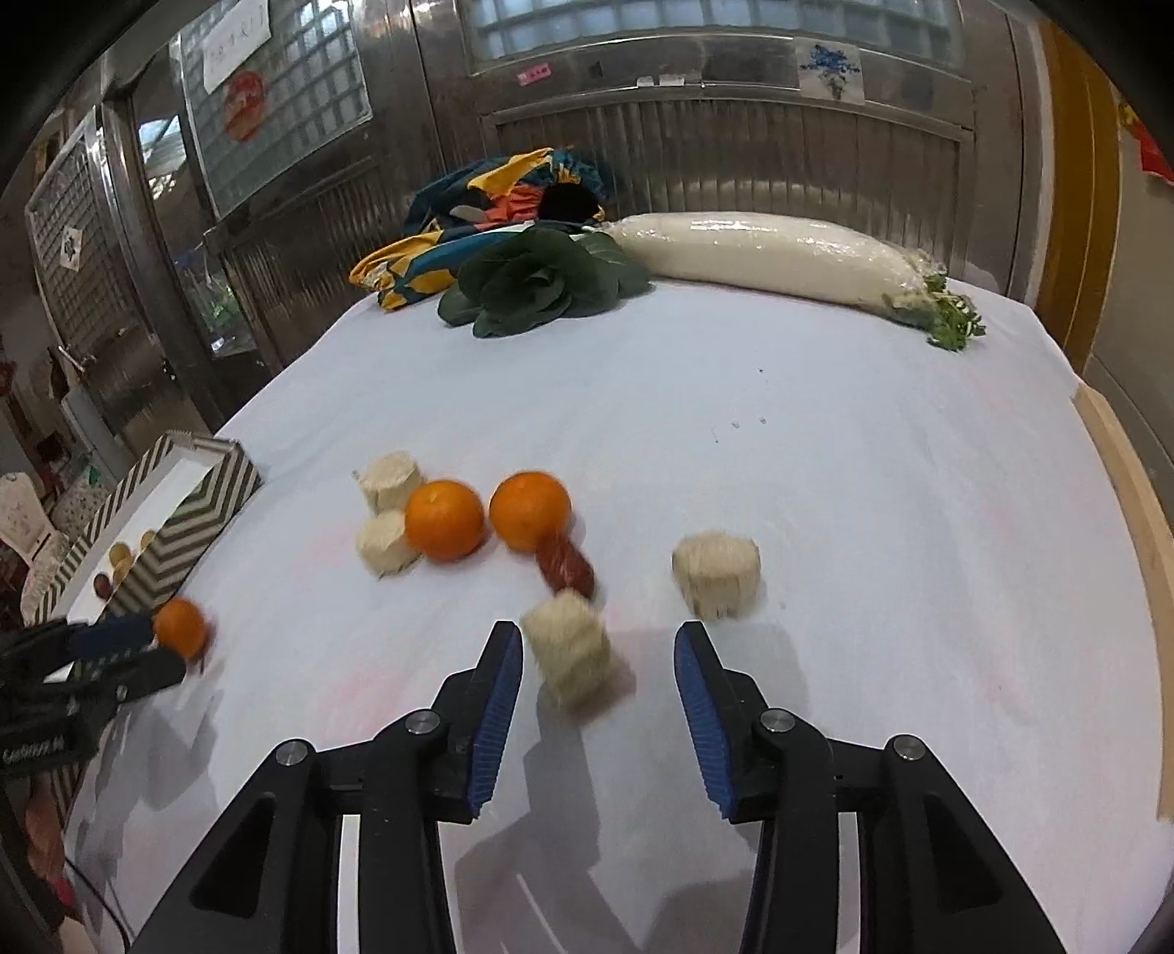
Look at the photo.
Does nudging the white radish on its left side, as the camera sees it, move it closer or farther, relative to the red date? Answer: Farther
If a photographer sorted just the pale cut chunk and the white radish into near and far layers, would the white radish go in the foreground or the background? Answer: The background
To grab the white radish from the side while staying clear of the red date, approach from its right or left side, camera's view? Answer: Right
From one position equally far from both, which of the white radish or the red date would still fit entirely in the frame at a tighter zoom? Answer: The red date
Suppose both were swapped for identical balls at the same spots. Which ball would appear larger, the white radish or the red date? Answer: The red date
